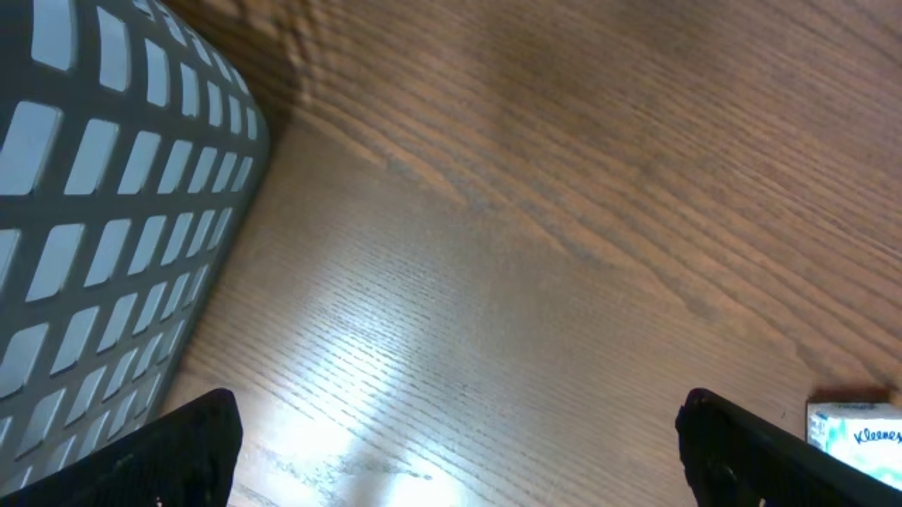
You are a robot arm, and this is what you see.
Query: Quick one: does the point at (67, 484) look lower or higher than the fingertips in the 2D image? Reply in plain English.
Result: In the 2D image, the point at (67, 484) appears lower than the fingertips.
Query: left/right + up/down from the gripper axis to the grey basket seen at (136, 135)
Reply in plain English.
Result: In the gripper frame, pointing the fingers straight at the grey basket seen at (136, 135) calls for a shift of 0.107 meters to the left and 0.041 meters up.
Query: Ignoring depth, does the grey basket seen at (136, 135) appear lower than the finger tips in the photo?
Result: No.
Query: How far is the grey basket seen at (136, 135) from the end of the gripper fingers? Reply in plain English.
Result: The grey basket seen at (136, 135) sits 0.142 meters from the gripper's fingertips.
